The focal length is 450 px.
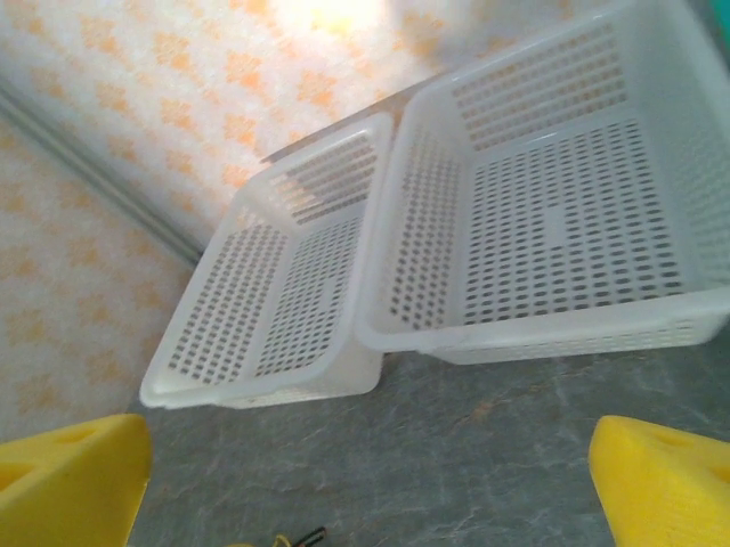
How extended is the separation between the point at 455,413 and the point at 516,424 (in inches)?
2.00

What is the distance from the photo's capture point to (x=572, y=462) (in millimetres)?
297

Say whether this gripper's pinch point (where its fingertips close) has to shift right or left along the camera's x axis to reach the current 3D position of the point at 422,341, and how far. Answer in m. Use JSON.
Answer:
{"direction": "right", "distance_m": 0.034}

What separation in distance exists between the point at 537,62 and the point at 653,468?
0.473m

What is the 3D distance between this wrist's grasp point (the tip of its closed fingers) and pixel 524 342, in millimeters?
185

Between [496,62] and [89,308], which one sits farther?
[89,308]

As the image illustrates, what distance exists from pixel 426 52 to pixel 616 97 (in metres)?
0.206

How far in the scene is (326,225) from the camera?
2.088ft

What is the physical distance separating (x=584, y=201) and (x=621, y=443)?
0.379 metres

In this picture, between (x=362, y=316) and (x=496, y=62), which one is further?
(x=496, y=62)

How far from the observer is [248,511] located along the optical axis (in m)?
0.417

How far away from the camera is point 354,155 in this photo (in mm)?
566

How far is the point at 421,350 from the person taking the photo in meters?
0.293

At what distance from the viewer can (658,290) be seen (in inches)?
12.92

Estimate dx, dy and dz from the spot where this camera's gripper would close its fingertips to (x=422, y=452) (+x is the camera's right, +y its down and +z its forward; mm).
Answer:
(42, 113, 266)

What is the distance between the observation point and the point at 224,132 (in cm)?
64.2

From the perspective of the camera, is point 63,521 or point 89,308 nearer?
point 63,521

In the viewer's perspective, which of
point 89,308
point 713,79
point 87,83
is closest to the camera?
point 713,79

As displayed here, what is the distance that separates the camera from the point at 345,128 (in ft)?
1.826

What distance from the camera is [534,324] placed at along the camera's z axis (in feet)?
0.839

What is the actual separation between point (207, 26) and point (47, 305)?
1.531ft

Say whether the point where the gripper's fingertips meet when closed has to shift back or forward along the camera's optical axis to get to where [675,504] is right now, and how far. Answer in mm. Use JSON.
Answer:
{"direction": "back", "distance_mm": 24}

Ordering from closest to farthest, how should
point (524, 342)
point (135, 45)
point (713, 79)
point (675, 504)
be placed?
point (675, 504)
point (524, 342)
point (713, 79)
point (135, 45)

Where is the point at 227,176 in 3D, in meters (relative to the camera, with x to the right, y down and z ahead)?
(-0.227, -0.150, 0.710)

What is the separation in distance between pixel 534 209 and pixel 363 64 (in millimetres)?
259

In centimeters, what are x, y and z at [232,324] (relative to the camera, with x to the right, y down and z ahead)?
(-16.7, 6.6, 54.1)

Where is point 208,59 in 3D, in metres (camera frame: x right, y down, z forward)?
(-0.202, -0.263, 0.554)
